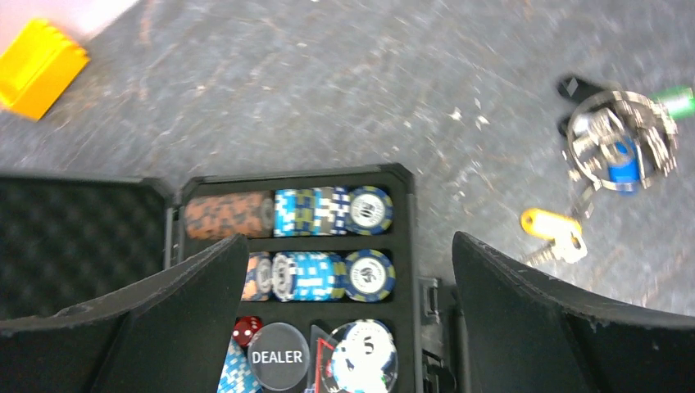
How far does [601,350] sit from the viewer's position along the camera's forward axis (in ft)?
0.20

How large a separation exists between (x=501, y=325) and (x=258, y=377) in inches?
9.10

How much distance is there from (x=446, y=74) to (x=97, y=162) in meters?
0.40

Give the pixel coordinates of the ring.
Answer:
(624,136)

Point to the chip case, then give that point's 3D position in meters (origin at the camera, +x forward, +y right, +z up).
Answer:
[295,183], at (0.296, -0.048, 0.012)

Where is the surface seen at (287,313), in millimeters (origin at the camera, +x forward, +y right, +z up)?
(281, -52, -92)

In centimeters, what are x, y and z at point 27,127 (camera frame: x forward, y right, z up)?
(43.0, -39.8, 8.6)

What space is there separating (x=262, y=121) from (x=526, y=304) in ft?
1.10

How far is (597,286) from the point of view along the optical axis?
0.29 m

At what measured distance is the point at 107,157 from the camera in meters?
0.40

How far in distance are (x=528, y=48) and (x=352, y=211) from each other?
0.23 meters

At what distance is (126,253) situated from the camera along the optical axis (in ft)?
1.00

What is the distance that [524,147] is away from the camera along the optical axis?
31.9 cm

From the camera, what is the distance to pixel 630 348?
54 millimetres

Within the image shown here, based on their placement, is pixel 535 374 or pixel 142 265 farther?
pixel 142 265

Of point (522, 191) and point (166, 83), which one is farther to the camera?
point (166, 83)

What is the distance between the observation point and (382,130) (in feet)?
1.14

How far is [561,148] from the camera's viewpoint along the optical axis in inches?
12.34

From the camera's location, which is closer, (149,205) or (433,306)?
(433,306)
